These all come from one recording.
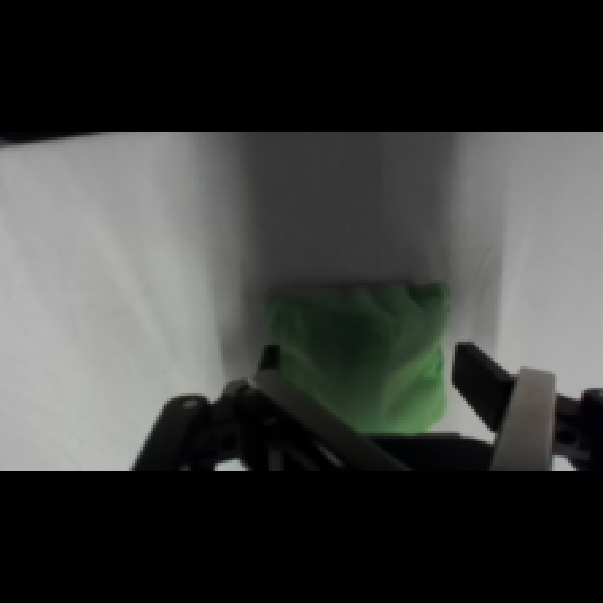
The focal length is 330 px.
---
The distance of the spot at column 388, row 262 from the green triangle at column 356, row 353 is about 57 millimeters.
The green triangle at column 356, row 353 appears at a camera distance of 138 millimeters.
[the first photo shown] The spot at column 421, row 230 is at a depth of 164 millimeters.
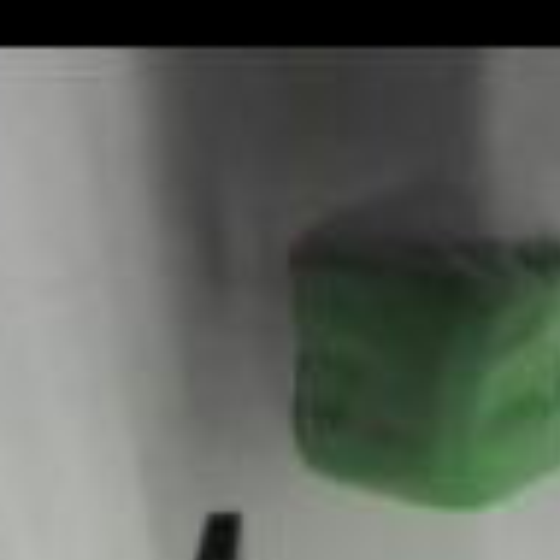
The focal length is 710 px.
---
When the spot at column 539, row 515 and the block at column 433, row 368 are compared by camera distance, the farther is the spot at column 539, row 515.
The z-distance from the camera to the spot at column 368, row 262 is 236 millimeters.
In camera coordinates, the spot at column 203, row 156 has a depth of 242 millimeters.
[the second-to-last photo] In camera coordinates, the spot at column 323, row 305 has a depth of 145 millimeters.
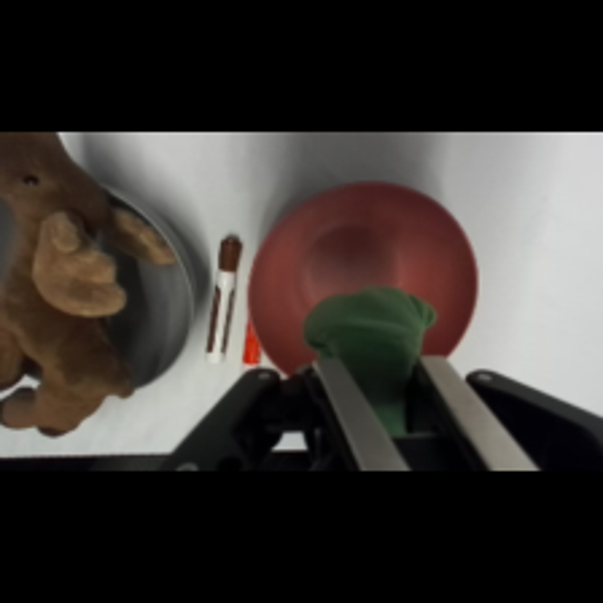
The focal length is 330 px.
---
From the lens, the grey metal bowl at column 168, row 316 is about 309 millimeters away.
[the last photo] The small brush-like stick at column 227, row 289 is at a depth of 289 millimeters.
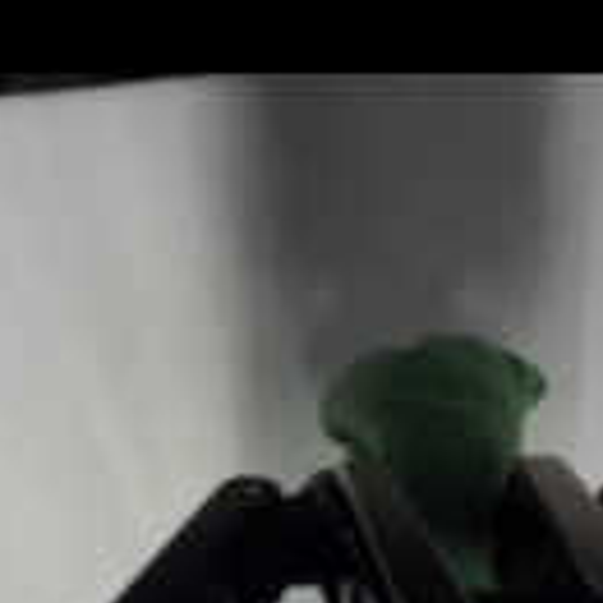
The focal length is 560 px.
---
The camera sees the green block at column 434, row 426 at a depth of 125 millimeters.
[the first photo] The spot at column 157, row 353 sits 180 millimeters from the camera.
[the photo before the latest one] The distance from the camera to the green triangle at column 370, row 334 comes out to 127 millimeters.
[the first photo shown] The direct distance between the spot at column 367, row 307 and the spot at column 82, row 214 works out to 145 millimeters.
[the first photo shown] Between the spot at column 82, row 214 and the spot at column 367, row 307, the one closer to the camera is the spot at column 367, row 307.
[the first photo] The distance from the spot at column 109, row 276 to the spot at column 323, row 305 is 113 millimeters.
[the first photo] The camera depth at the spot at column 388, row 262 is 168 millimeters.
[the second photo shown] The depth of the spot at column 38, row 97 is 239 millimeters.
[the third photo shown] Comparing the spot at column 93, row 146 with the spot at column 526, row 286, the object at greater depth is the spot at column 526, row 286.
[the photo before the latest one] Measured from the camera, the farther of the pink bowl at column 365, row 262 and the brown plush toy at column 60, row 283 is the pink bowl.
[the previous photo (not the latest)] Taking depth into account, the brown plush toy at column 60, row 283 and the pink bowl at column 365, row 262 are 221 millimeters apart.
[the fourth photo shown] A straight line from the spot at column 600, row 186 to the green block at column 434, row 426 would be 140 millimeters long.
